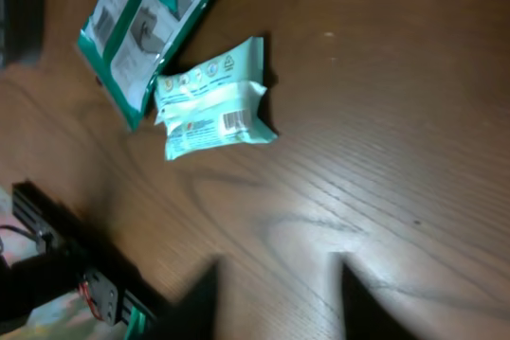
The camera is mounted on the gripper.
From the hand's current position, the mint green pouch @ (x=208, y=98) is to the left.
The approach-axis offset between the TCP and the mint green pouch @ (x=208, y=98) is 183 millimetres.
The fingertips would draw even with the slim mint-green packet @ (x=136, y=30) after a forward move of 245 millimetres.
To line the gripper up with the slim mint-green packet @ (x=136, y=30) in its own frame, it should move 134 millimetres to the left and 70 millimetres up.
